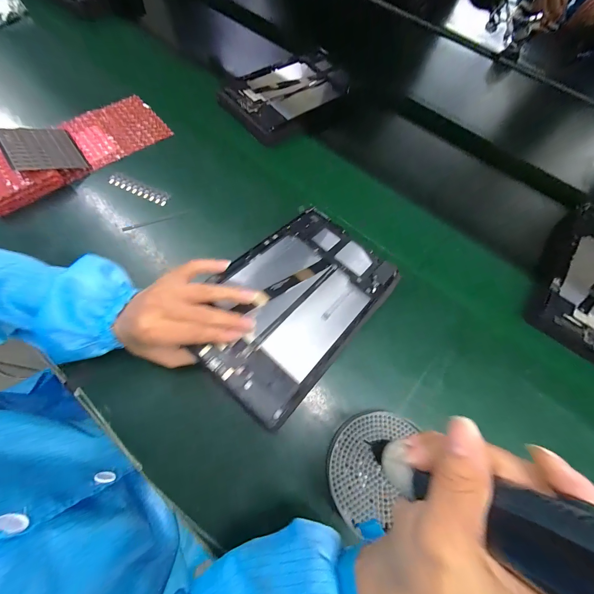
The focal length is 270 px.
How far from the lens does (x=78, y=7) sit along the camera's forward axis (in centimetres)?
57.8

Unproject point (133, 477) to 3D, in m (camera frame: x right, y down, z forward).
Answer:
(-0.194, 0.214, 0.316)

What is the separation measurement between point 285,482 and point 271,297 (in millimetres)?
199

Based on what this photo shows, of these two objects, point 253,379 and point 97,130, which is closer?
point 253,379

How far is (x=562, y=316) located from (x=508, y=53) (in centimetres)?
72.0

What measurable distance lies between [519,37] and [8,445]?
1.145m

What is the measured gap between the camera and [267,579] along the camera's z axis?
200 millimetres

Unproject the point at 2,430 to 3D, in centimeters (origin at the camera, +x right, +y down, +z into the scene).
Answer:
(-24.9, 11.3, 22.4)

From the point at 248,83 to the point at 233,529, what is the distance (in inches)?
25.93

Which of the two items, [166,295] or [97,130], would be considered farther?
[97,130]

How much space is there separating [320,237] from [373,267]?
0.078m

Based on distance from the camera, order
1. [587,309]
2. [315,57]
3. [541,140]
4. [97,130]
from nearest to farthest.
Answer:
1. [587,309]
2. [97,130]
3. [315,57]
4. [541,140]

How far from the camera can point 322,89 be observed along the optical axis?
1.635 feet

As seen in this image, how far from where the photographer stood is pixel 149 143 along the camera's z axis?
434 millimetres

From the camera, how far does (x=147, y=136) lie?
433 mm

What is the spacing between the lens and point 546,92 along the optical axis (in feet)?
2.924

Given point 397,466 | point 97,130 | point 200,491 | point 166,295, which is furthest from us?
point 97,130

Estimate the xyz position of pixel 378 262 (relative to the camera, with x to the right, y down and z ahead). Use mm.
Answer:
(104, -45, 341)

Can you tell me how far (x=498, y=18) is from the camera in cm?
70.1

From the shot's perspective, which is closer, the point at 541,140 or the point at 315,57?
the point at 315,57

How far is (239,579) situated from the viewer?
20.7 cm

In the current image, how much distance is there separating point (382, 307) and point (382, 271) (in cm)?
4.8

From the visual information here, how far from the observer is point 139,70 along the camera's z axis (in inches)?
22.72
